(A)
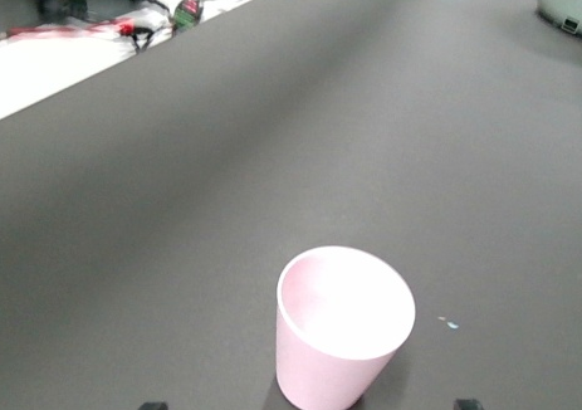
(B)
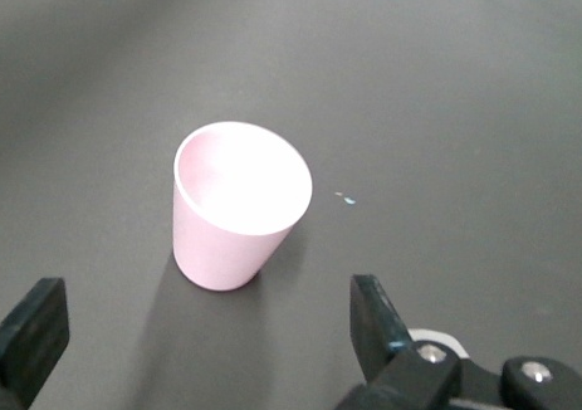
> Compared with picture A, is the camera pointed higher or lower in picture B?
lower
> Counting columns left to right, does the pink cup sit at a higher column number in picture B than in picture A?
no
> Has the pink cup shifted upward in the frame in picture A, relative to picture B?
no
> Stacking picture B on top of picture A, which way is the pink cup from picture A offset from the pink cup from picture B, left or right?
right
